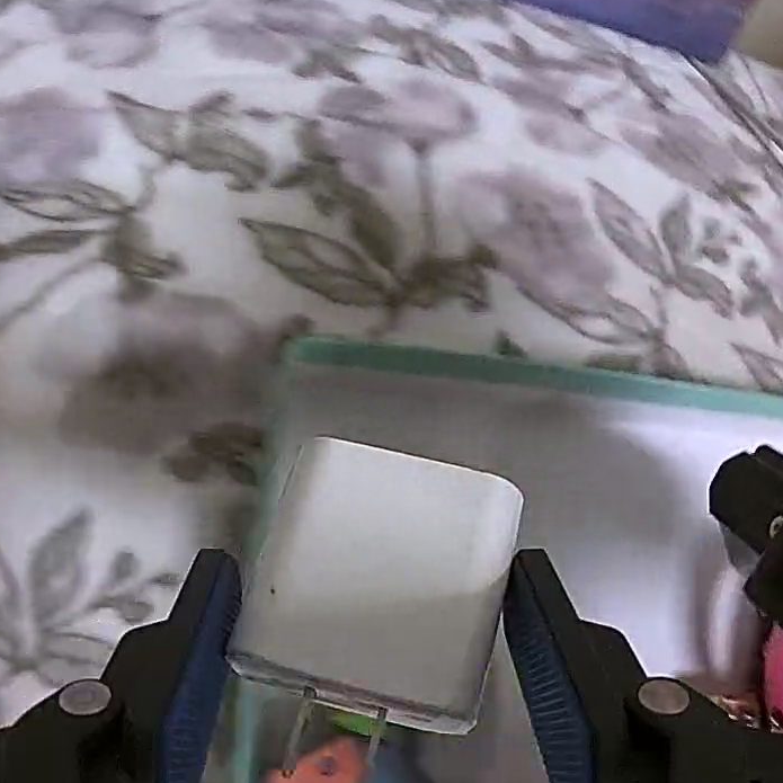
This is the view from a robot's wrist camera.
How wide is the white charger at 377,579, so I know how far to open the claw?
A grasp on the white charger at 377,579 requires a jaw opening of about 0.041 meters.
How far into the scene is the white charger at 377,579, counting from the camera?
The range from the camera to the white charger at 377,579 is 0.111 meters.
